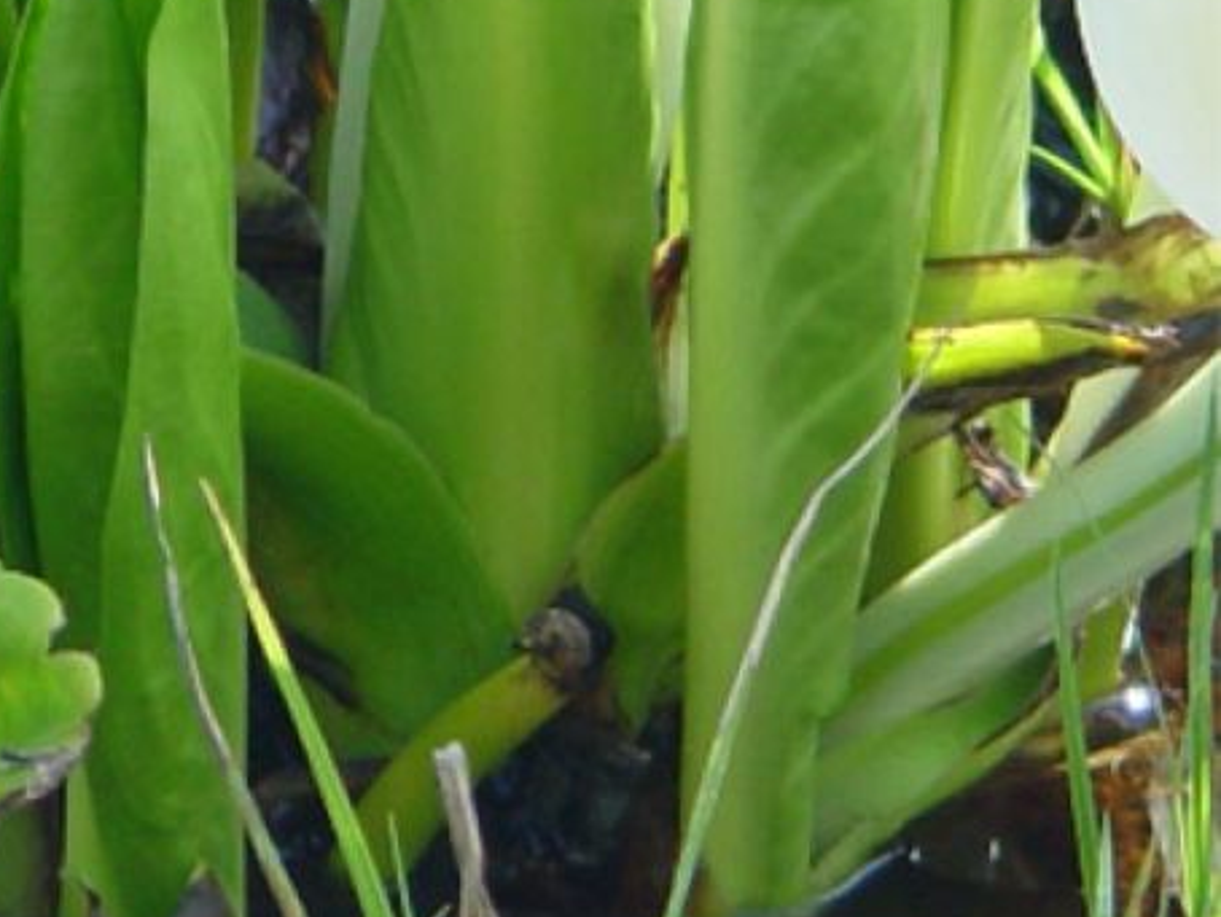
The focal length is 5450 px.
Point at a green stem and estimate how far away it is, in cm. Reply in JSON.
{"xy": [477, 740], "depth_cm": 71.4}
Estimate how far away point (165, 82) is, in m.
0.63
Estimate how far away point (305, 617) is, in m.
0.72
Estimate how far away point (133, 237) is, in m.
0.65
